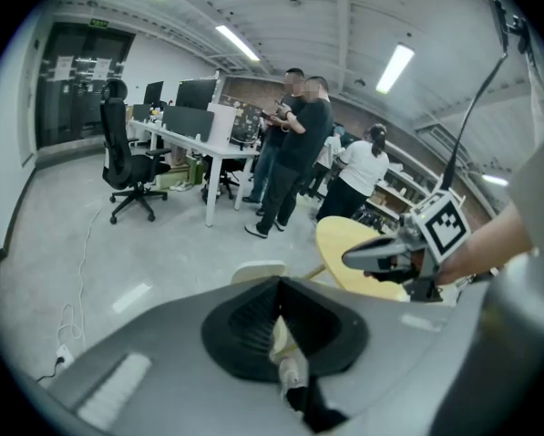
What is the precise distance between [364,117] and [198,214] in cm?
400.4

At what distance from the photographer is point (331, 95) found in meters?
2.438

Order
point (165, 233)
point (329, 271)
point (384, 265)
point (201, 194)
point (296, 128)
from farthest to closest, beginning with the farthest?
point (201, 194) > point (165, 233) > point (296, 128) > point (329, 271) > point (384, 265)

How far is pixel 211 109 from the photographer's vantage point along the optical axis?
827 mm

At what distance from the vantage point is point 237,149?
116.9 cm

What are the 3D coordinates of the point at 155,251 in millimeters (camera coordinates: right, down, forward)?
(-907, 271, 887)

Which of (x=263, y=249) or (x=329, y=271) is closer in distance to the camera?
(x=329, y=271)

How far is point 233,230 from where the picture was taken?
1420mm

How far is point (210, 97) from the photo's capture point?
0.844m

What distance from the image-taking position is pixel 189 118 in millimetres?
900

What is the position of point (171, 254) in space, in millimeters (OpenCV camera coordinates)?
(-776, 295, 930)

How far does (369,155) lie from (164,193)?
2.276m

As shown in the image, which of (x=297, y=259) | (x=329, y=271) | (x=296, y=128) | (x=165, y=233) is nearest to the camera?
(x=329, y=271)

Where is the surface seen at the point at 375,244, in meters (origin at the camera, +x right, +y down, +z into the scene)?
(0.188, 0.052, 0.212)

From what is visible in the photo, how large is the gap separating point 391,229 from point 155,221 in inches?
176.41

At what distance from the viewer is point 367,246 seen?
218 mm

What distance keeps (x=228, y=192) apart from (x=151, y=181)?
1028mm

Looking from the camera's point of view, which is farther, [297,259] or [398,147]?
[398,147]

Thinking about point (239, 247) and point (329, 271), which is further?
point (239, 247)

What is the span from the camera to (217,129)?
892 millimetres

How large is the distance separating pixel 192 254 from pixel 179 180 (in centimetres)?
120.3

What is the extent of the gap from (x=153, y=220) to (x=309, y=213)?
87.43 inches

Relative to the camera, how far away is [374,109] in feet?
7.297
